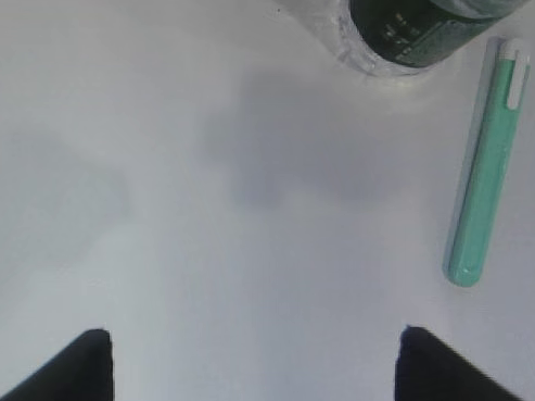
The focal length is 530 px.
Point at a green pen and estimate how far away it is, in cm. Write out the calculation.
Pixel: (504, 102)
Edge pixels: (461, 286), (519, 39)
Apparent size = √((519 - 461)² + (286 - 39)²) = 254 px
Actual size ≈ 12.7 cm
Distance = focal length × actual size / apparent size = 530 × 12.7 / 254 = 26.5 cm
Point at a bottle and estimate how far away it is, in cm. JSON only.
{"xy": [410, 25], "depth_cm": 20.9}
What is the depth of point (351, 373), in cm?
27.1
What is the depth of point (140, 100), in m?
0.26
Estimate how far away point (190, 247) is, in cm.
26.2
